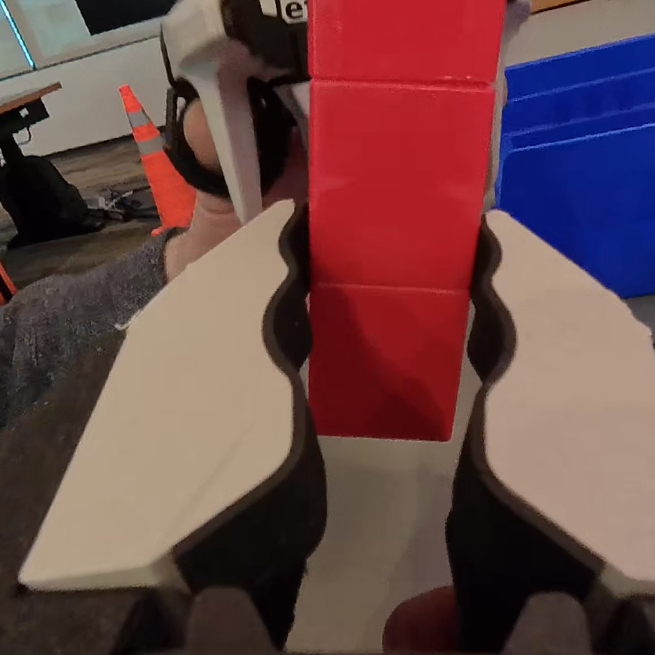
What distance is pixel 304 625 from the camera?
244 mm

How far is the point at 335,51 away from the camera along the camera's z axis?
97 mm

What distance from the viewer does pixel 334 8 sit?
0.094 metres

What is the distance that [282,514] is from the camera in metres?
0.073

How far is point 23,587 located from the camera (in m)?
0.066
